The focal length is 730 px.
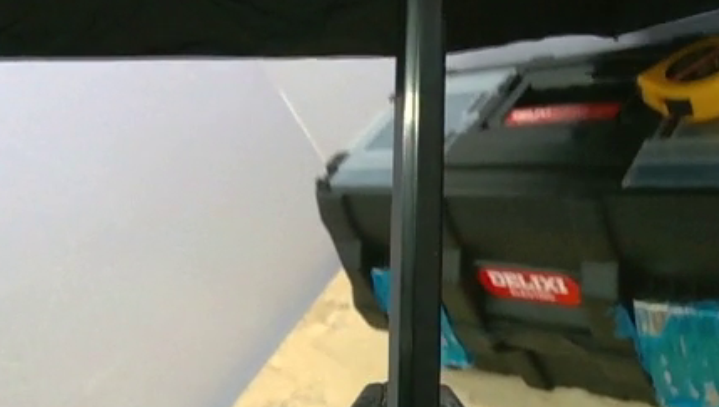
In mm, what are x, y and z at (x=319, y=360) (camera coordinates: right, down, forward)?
(-40, 163, 759)

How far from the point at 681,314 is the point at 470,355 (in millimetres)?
196

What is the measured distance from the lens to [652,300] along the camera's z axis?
0.385 metres

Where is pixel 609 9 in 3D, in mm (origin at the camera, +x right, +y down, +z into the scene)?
(170, -132, 483)

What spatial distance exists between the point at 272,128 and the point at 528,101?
39.1 centimetres

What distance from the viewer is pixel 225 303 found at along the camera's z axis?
2.617 feet

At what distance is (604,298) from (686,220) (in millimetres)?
73

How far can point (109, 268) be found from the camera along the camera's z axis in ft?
2.334

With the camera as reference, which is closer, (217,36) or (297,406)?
(217,36)

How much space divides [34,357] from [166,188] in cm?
19.8

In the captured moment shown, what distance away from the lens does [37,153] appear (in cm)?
66.8

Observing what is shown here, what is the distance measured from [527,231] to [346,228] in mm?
173

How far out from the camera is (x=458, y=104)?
568mm

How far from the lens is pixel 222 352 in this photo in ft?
2.601

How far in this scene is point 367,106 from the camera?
77.1 cm

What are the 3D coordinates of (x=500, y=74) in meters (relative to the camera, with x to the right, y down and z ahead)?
(0.113, -0.103, 0.576)

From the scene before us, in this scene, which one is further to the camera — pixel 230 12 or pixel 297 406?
pixel 297 406

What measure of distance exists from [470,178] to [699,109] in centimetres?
14.8

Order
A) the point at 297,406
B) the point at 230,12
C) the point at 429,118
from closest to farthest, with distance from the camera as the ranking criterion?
the point at 429,118, the point at 230,12, the point at 297,406

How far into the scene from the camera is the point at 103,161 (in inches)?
27.82

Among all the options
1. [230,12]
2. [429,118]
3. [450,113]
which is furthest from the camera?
[450,113]

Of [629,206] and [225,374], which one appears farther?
[225,374]

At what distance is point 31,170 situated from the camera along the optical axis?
26.11 inches
